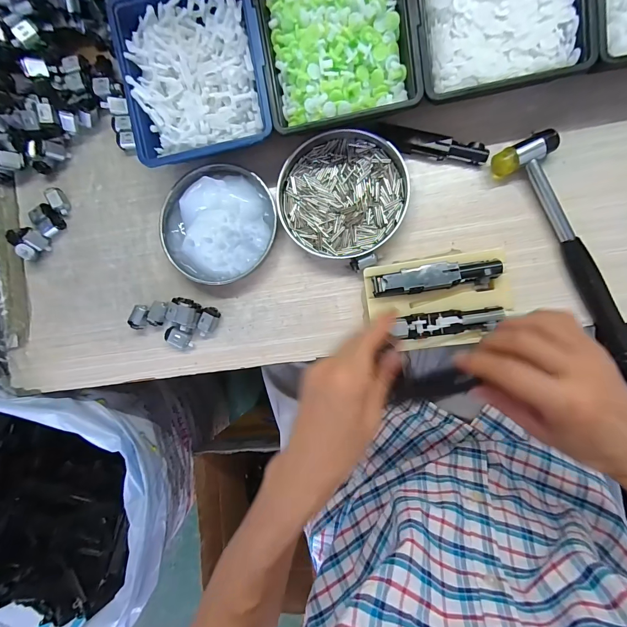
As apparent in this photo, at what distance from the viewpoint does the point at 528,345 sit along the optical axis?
236 mm

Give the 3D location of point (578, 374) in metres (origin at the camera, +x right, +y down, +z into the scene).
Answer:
(0.178, 0.041, 0.224)

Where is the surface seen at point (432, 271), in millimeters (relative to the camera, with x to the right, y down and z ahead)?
(115, -41, 322)

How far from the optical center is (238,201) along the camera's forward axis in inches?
14.09

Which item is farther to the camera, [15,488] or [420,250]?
[15,488]

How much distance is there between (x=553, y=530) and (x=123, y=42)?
2.108 feet

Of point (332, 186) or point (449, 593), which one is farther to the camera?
point (332, 186)

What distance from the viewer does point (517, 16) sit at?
0.303m

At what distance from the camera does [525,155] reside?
0.325m

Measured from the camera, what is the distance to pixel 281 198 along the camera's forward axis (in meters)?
0.365

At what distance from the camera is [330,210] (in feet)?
1.196

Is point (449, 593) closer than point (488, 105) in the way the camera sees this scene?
Yes

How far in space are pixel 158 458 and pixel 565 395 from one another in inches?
18.44

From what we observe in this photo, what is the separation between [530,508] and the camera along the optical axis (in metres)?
0.345

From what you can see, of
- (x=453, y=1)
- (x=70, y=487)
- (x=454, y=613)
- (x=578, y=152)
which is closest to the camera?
(x=454, y=613)

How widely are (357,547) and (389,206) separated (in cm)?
37.6

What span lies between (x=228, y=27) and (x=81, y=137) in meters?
0.238

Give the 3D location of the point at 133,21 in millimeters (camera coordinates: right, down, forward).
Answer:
(-185, -299, 341)

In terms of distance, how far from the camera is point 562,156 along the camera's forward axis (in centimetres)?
34.1

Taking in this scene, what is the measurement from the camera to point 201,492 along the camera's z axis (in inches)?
26.68

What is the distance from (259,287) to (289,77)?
21.5 centimetres

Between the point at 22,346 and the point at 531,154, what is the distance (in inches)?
24.51

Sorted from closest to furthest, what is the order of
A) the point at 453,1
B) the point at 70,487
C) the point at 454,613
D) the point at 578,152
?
the point at 454,613 → the point at 453,1 → the point at 578,152 → the point at 70,487
